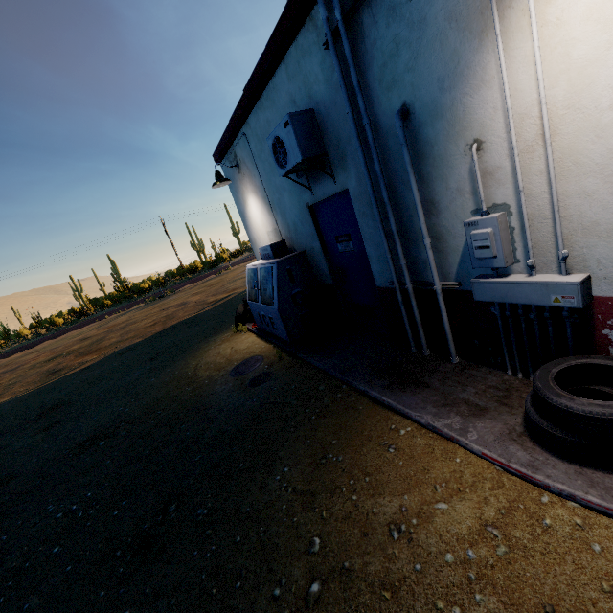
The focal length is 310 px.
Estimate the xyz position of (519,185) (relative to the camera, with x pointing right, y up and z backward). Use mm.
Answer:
(1548, 880, -2227)

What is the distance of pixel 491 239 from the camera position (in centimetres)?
247

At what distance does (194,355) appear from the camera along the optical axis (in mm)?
7805

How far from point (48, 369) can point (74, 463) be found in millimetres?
12460

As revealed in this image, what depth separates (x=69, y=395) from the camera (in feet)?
28.7

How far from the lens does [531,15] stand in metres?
1.82

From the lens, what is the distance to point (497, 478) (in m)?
2.11

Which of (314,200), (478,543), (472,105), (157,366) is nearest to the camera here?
(478,543)

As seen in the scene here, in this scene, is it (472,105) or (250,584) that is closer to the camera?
(250,584)

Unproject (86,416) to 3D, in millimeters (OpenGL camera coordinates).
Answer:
(-4838, -2414, -6746)

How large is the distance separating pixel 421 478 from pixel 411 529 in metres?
0.39

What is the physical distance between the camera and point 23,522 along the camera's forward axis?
3.83 meters

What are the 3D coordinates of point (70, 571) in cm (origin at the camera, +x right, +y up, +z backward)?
(-219, -246, -284)

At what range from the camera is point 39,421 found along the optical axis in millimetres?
7605

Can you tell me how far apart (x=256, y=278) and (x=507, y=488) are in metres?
5.31

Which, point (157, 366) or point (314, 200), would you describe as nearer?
point (314, 200)

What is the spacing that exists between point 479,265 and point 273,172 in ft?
13.3

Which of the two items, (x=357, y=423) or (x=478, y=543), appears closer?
(x=478, y=543)

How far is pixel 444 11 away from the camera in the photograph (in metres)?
2.23

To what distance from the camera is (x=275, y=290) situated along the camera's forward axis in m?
5.54

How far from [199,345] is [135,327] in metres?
10.5

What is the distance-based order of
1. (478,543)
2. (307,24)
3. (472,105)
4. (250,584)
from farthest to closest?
1. (307,24)
2. (472,105)
3. (250,584)
4. (478,543)

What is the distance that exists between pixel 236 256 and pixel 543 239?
50.6 m
